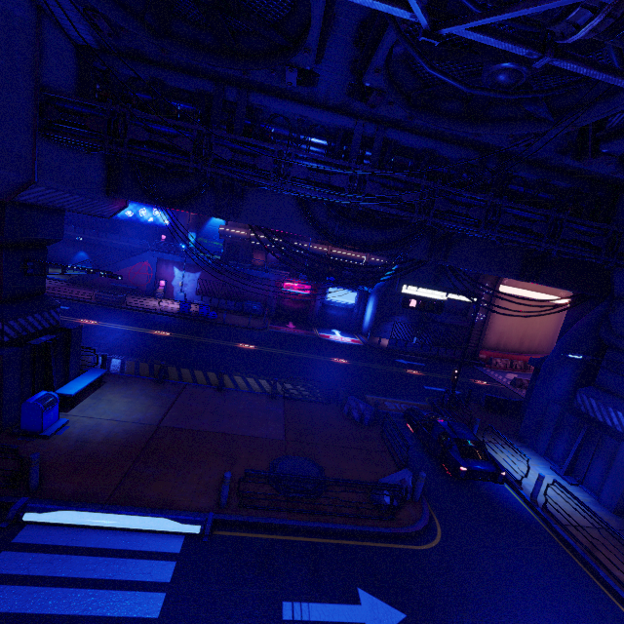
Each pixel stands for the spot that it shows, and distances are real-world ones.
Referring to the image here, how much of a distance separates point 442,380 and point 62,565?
24146 mm

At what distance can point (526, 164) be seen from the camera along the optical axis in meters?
12.2

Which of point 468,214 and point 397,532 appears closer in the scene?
point 397,532

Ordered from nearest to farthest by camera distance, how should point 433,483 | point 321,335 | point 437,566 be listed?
point 437,566 < point 433,483 < point 321,335

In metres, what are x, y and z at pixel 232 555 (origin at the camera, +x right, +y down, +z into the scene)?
(-2.03, 6.20, 7.95)

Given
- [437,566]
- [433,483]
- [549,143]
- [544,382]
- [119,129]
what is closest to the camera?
[437,566]

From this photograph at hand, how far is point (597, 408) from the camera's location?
556 inches

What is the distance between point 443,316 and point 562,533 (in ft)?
74.7

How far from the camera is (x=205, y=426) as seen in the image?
12.7 meters

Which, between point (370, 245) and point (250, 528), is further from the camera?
point (370, 245)

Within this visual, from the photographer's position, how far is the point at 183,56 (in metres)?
7.31

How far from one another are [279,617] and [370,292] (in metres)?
30.2

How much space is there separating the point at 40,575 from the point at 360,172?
1020cm

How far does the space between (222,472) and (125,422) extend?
459 centimetres

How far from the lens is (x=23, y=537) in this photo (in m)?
7.39

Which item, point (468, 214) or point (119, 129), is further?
point (468, 214)

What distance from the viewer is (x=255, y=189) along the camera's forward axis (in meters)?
13.6

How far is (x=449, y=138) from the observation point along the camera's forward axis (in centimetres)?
1154

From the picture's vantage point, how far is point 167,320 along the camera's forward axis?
87.1 feet

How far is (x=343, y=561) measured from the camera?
8.38 m

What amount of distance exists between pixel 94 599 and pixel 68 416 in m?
7.18

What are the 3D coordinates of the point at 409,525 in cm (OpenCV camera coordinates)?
(304, 667, 977)

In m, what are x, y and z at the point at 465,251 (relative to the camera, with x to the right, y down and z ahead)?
(7.45, -2.96, 15.13)
